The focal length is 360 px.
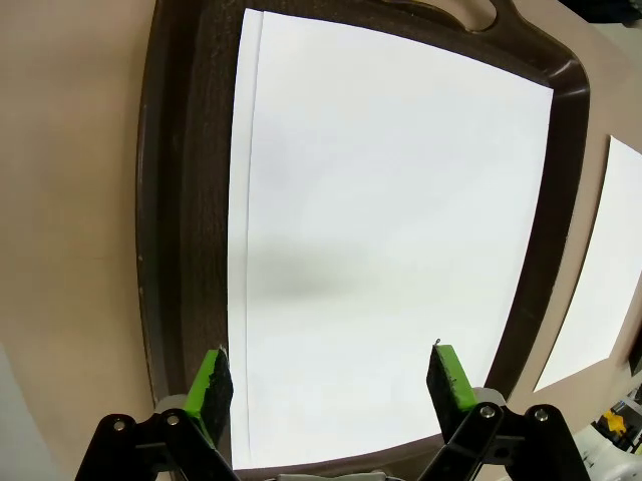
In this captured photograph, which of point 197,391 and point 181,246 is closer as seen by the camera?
point 197,391

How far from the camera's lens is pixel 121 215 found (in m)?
0.165

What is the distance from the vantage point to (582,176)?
0.263 m

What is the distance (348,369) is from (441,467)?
0.172m

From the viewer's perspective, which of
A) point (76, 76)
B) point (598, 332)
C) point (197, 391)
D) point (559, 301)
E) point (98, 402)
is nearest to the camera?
point (197, 391)

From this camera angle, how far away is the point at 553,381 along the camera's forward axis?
1.179 ft

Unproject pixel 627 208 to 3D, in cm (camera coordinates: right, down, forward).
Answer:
(35.8, -4.0, 31.0)

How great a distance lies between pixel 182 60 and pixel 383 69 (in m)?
0.105

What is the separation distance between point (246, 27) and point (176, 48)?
36mm

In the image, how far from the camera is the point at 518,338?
271mm

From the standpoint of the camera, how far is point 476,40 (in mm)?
190

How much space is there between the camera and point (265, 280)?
19.8 cm

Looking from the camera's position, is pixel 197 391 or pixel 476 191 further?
pixel 476 191

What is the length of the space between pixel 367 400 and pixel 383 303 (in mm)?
83

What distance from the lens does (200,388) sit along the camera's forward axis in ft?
0.357

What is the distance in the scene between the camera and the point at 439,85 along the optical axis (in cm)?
19.3

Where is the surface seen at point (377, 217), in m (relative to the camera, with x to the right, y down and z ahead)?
(0.034, -0.014, 0.207)

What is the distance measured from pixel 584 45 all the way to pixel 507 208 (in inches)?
7.09

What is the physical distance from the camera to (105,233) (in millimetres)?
165

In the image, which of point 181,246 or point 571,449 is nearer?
point 571,449

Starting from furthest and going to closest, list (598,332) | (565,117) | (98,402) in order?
(598,332)
(565,117)
(98,402)

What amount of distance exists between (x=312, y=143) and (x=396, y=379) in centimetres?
18.1

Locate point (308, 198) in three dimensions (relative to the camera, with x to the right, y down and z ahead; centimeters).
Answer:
(-0.6, -2.3, 19.1)
